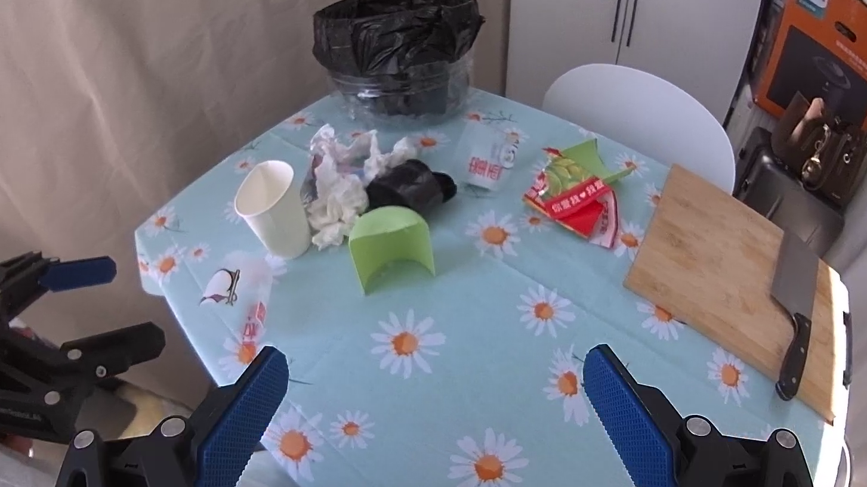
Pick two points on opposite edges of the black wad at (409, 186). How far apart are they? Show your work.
Real span ≈ 9.6 cm
Opposite edges: (368, 184), (456, 189)
Span in the image = √((456 - 368)² + (189 - 184)²) = 88 px
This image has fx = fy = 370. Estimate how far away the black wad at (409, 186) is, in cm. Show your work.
Distance = focal length × real span / span in the image = 370 × 9.6 / 88 = 40.4 cm
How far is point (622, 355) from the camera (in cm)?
29.5
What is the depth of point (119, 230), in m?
0.568
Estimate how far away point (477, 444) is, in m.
0.259
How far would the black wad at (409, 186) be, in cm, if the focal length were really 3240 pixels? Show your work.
Distance = focal length × real span / span in the image = 3240 × 9.6 / 88 = 353.5 cm
